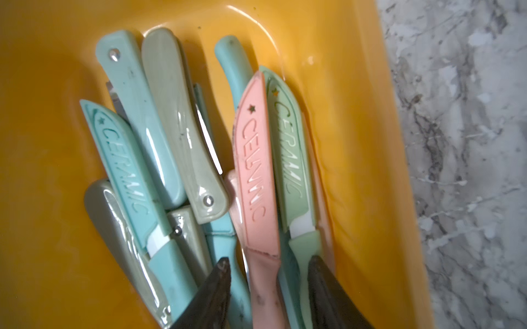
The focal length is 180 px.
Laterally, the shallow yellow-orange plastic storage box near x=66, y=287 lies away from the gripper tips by 102 mm to the left.
